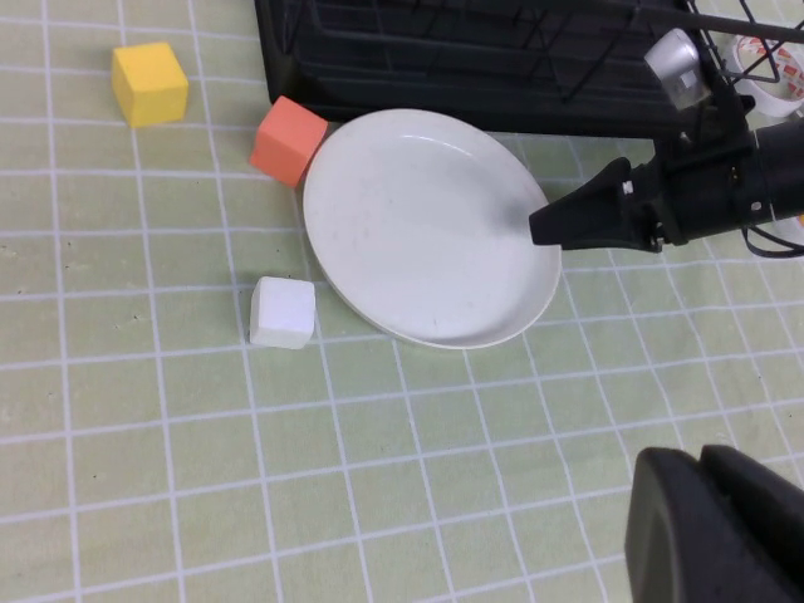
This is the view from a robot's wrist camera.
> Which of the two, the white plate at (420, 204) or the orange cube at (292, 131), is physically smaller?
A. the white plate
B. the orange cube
B
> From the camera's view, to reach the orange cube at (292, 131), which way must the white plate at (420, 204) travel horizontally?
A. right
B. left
B
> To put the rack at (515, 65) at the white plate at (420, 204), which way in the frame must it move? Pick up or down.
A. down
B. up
A
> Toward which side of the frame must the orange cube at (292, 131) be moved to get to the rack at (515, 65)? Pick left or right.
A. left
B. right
B
